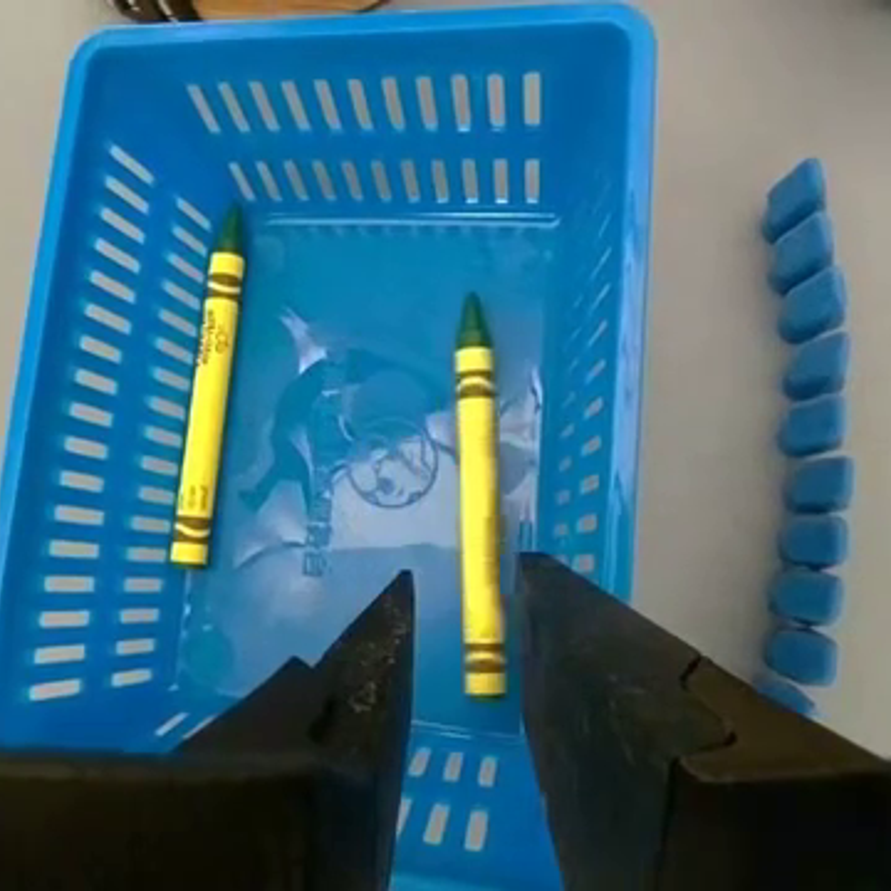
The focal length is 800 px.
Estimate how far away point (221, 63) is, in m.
0.16
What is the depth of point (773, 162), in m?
0.19
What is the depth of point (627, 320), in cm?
12.9
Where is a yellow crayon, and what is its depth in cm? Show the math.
Pixel: (226, 263)
Edge pixels: (187, 565), (233, 209)
Size in the image = sqrt((233 - 187)**2 + (565 - 209)**2) = 359 px
True size ~ 8.9 cm
Depth = focal length * true size / size in the image = 800 * 8.9 / 359 = 19.8 cm
